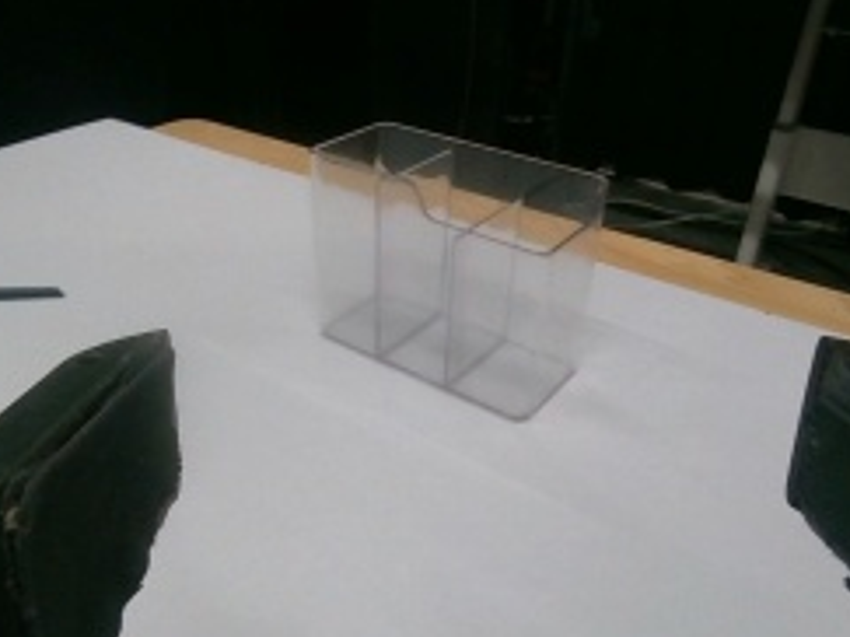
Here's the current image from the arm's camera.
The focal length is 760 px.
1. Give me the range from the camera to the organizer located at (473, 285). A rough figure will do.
approx. 329 millimeters
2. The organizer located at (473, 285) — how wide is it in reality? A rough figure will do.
approx. 133 millimeters
